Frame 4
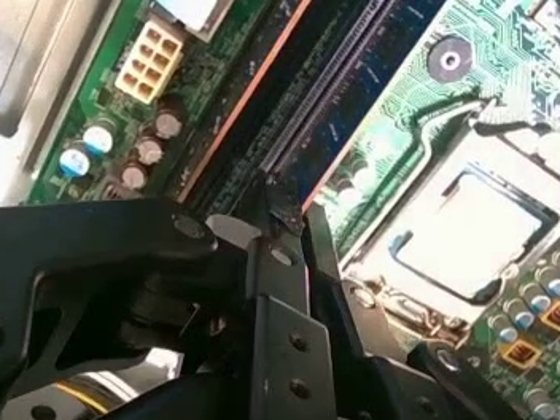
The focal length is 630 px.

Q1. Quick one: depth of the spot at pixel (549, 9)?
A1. 17 cm

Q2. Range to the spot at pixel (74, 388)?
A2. 22 cm

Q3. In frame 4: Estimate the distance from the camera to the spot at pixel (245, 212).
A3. 16 cm

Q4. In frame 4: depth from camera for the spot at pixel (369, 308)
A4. 13 cm

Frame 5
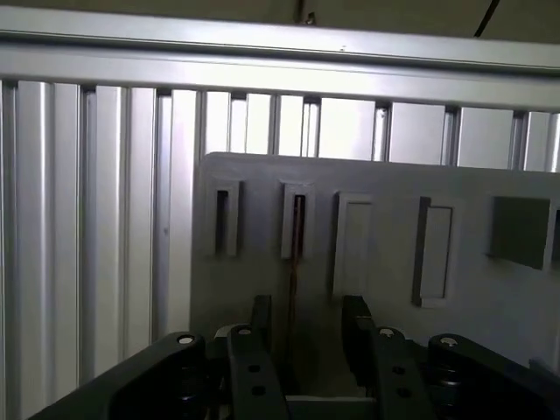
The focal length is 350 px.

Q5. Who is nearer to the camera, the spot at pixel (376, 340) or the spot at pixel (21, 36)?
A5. The spot at pixel (376, 340)

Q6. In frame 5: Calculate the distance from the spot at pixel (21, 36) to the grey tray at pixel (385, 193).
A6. 21 cm

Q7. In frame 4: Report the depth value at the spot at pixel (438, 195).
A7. 18 cm

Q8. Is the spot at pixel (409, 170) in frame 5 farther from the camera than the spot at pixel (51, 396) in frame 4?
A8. Nope

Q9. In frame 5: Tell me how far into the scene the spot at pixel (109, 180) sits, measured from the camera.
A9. 19 cm

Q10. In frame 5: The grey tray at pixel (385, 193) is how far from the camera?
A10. 18 cm

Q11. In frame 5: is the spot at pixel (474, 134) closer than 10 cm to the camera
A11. Nope

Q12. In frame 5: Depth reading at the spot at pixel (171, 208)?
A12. 19 cm

